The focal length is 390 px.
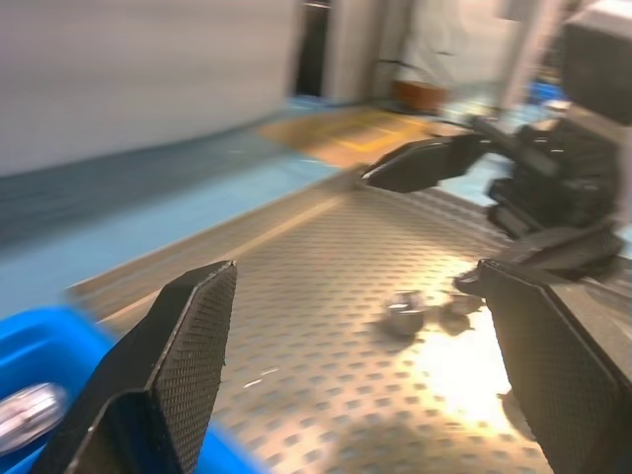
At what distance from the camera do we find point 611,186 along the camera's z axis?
17.9cm

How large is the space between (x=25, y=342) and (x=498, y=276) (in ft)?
0.772

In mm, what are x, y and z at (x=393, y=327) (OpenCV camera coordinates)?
(64, 72, 316)

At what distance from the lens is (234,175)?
54.1 cm

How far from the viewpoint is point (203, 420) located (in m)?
0.076

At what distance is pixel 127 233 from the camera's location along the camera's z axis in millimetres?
389

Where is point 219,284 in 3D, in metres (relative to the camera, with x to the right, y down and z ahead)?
(-0.022, 0.011, 0.091)

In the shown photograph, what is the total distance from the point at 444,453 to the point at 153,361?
0.223 m

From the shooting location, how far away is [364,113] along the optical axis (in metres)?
0.935

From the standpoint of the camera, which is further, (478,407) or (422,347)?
(422,347)

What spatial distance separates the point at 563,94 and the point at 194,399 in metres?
0.220

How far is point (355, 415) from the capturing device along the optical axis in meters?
0.246

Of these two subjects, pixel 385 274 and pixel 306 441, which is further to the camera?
pixel 385 274

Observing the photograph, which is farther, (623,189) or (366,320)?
(366,320)

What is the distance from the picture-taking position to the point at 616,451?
0.193 feet

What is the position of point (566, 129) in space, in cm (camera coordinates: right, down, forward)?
(12.7, -5.6, 19.5)

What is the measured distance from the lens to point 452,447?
232 millimetres

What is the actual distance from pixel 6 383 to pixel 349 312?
0.231m

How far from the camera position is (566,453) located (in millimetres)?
69

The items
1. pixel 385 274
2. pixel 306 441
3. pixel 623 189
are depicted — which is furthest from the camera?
pixel 385 274

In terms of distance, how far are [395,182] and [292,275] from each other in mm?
176

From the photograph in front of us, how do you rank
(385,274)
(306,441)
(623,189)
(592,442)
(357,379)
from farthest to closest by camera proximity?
(385,274)
(357,379)
(306,441)
(623,189)
(592,442)

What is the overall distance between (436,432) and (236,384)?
13.1 centimetres
